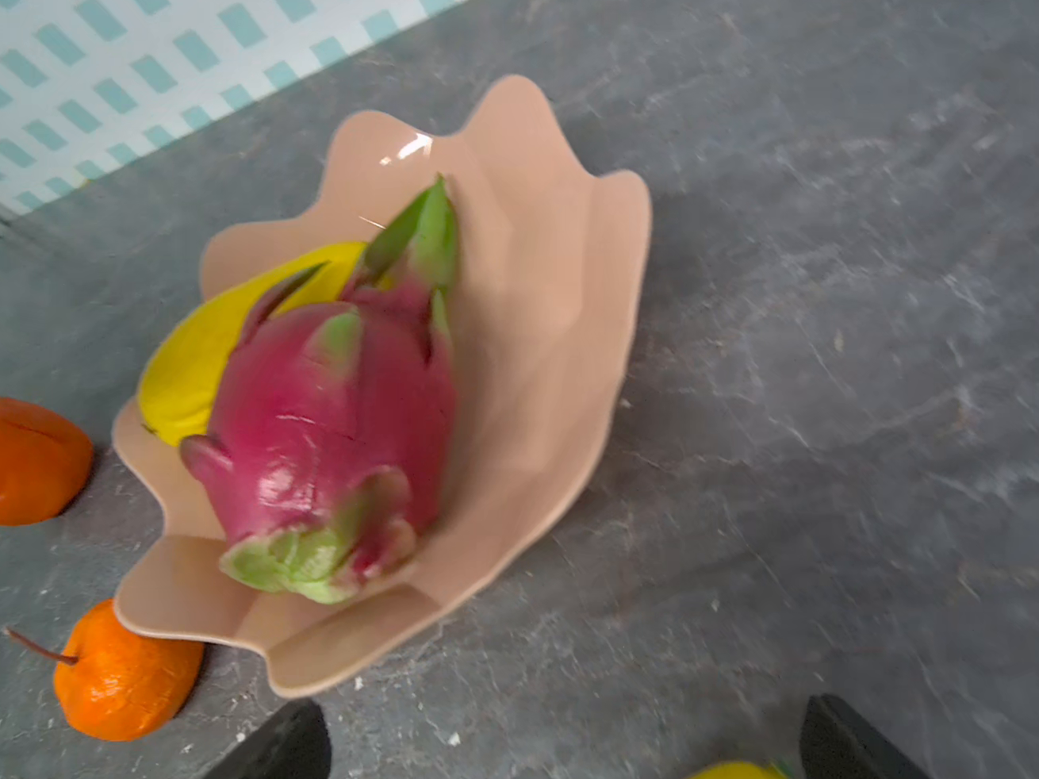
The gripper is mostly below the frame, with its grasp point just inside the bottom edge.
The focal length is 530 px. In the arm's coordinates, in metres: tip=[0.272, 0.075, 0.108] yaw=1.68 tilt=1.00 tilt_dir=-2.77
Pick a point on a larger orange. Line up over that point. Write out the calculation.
Larger orange: at (5, 459)
Where the gripper would land: (674, 732)
Error right in the image ≈ -0.380 m
Error up in the image ≈ 0.140 m
Image right, in the arm's axes = (cos(yaw), sin(yaw)) = (cos(1.68), sin(1.68)) = (-0.109, 0.994)
Image up, in the arm's axes = (-sin(yaw), cos(yaw)) = (-0.994, -0.109)
Move = error right × image right + error up × image up = -0.380 × (-0.109, 0.994) + 0.140 × (-0.994, -0.109) = (-0.098, -0.393) m
Goal = tip + move = (0.272, 0.075) + (-0.098, -0.393) = (0.174, -0.318) m
Distance to move = √((-0.098)² + (-0.393)²) = 0.405 m
Lined up before the move (within 0.02 m)? 0.405 ≥ 0.02, so no
